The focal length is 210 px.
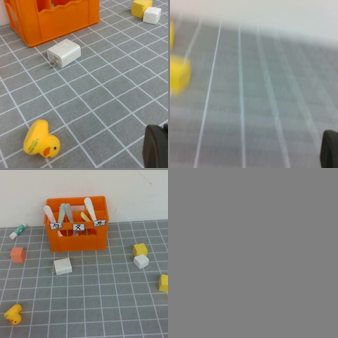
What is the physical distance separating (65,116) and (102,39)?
0.782 ft

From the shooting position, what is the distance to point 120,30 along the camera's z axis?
527mm

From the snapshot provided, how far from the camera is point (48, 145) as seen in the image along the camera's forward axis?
26.6cm

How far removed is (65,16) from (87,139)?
0.296 meters

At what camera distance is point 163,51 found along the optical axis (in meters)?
0.452

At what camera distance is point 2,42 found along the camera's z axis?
0.509 meters

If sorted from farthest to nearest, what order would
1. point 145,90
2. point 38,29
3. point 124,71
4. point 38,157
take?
1. point 38,29
2. point 124,71
3. point 145,90
4. point 38,157

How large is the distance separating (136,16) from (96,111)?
1.129ft

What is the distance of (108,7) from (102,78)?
1.027 ft

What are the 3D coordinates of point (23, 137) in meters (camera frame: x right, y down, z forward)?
(-0.089, 0.078, 0.307)

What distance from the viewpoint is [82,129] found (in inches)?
12.39

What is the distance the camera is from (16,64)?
0.439 metres

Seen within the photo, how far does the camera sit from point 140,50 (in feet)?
1.514

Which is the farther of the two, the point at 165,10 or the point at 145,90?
the point at 165,10

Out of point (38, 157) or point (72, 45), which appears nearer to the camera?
point (38, 157)

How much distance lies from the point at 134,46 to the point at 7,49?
0.285 metres

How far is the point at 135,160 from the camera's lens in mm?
280

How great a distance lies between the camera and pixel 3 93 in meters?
0.378

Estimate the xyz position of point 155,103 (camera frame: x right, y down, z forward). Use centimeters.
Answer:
(11.7, 3.2, 34.8)

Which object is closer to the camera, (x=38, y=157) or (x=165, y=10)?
(x=38, y=157)

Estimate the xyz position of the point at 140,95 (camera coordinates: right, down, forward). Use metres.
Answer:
(0.096, 0.019, 0.362)

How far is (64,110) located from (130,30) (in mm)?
290

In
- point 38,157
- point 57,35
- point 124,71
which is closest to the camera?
point 38,157
